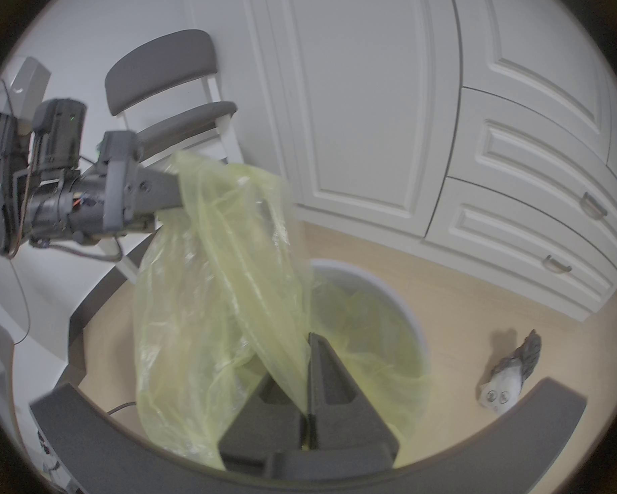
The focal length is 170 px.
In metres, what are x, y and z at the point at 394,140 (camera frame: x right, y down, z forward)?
(0.187, -0.229, 0.317)

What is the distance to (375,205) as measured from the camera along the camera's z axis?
0.460 m

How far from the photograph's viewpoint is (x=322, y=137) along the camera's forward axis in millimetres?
405

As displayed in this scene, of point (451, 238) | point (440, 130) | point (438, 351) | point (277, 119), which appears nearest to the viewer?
point (440, 130)

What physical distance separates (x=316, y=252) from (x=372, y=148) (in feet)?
1.119

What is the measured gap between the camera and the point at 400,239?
48.5 centimetres

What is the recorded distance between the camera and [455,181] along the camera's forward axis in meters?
0.290

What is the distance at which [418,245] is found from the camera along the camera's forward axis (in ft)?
1.502

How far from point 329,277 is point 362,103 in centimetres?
36.7

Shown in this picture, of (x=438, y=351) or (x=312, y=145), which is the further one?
(x=312, y=145)

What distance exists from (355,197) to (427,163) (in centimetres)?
21.6

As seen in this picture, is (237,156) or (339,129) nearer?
(237,156)

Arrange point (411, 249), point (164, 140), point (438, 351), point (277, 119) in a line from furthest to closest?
point (411, 249)
point (277, 119)
point (438, 351)
point (164, 140)

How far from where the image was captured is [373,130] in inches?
12.86

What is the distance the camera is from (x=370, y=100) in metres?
0.285

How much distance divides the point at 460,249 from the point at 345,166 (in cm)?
37.9

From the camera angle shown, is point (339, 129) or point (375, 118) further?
point (339, 129)

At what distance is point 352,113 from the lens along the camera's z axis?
323 millimetres

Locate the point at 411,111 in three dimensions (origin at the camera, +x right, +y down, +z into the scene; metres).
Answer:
(0.204, -0.264, 0.258)

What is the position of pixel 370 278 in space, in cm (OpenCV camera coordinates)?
(6.5, 3.3, 17.5)

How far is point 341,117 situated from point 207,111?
11.38 inches

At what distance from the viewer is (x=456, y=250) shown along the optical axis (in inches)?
15.33

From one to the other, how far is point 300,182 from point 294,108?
0.745ft
